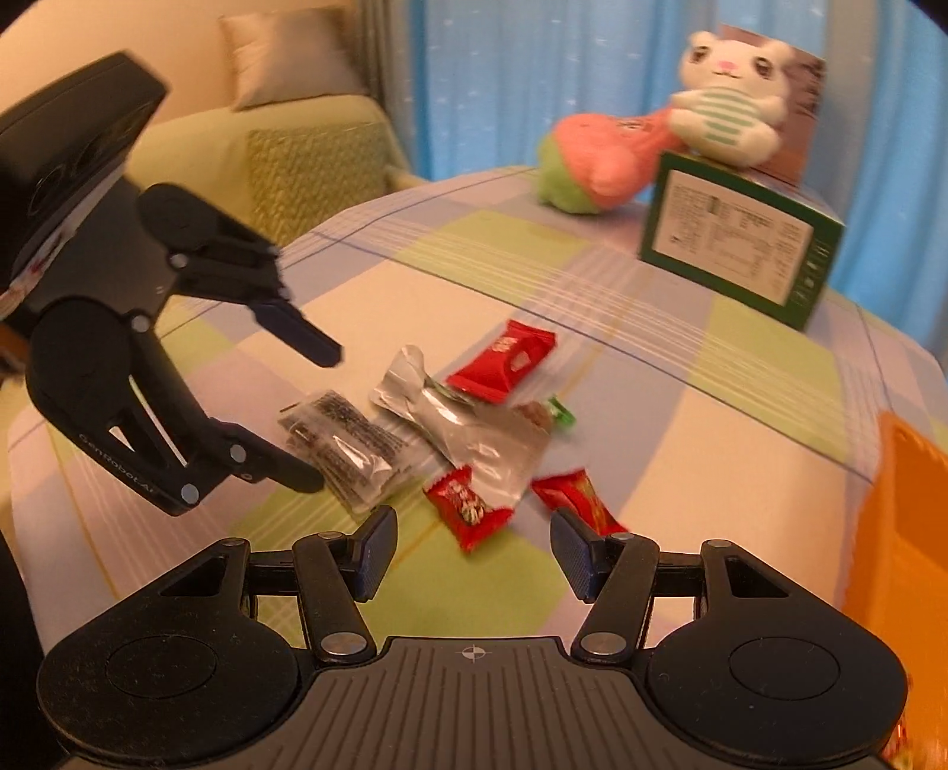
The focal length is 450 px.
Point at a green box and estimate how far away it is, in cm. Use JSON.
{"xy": [741, 249], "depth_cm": 36.6}
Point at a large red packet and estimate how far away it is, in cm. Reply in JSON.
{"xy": [504, 362], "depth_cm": 26.7}
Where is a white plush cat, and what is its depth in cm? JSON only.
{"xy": [729, 95], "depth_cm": 30.8}
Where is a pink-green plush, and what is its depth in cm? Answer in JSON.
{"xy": [593, 166], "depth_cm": 45.3}
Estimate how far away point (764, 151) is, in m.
0.309
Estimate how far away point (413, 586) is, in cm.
19.0
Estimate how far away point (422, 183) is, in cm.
119.9
